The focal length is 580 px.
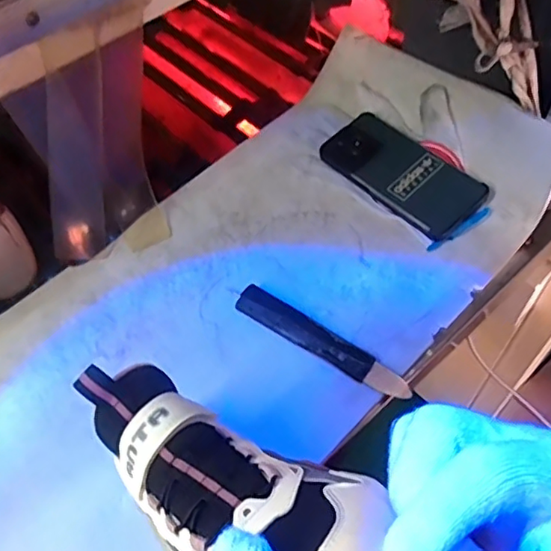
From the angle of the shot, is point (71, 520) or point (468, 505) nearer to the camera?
point (468, 505)

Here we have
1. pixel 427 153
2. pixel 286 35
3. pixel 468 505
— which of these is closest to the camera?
pixel 468 505

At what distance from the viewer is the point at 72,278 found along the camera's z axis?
0.565 m

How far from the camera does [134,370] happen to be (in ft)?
1.111

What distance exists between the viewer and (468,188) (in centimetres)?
57.4

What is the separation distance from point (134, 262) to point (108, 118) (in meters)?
0.138

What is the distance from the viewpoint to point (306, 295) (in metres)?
0.542

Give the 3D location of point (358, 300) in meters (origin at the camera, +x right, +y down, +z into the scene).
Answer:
(0.076, 0.023, 0.534)

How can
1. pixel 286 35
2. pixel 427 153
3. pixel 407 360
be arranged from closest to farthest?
pixel 407 360
pixel 427 153
pixel 286 35

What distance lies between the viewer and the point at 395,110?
63.3 centimetres

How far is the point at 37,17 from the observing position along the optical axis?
0.403m

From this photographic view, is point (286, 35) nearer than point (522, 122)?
No

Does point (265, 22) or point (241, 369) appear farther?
point (265, 22)

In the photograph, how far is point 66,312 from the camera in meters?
0.542

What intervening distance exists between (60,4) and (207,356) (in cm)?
29.6

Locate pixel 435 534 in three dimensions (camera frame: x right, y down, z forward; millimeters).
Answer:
(58, 94, 213)

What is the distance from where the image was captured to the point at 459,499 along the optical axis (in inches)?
8.60

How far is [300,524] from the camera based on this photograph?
25.4 cm

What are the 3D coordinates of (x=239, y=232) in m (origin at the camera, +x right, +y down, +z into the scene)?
(-0.036, -0.042, 0.582)

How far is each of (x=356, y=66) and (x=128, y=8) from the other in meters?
0.292

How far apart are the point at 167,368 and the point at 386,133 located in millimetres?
332

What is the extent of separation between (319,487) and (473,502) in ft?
0.271

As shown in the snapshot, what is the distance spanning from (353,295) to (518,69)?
0.235 meters
